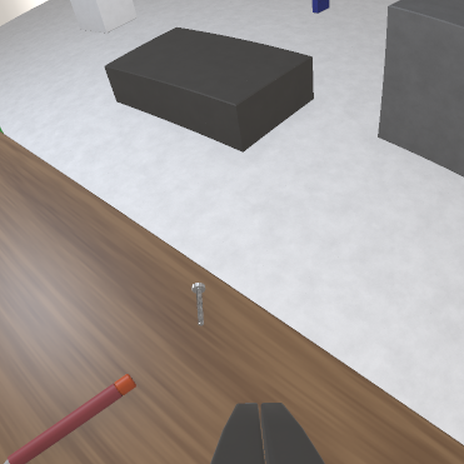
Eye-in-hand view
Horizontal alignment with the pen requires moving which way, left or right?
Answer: left
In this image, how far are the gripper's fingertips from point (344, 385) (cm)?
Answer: about 13.0 cm
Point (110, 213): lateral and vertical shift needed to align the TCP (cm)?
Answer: 11.8 cm left; 5.1 cm up
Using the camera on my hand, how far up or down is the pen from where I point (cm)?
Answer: 7.2 cm down
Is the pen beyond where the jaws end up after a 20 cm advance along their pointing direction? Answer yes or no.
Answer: no
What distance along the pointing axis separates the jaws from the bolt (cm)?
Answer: about 16.0 cm
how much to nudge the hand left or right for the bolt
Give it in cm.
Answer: 3.1 cm left
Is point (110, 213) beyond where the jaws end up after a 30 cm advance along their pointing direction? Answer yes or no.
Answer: no
